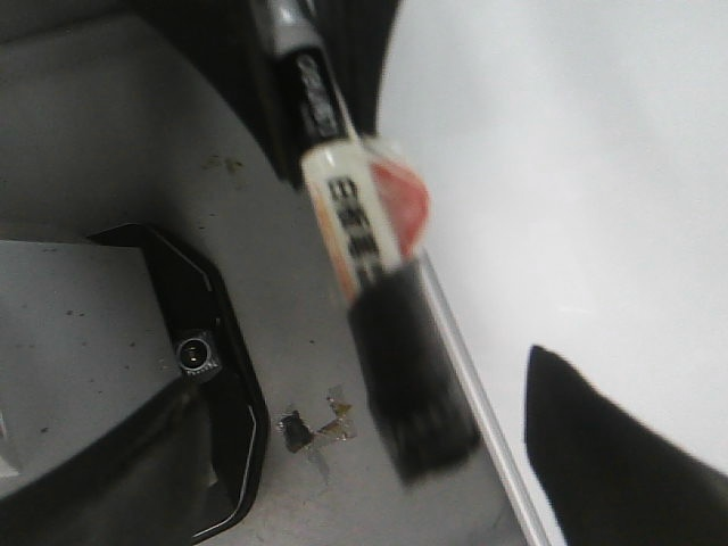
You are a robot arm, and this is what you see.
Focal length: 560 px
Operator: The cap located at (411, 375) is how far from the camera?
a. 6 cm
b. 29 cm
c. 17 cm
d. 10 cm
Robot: d
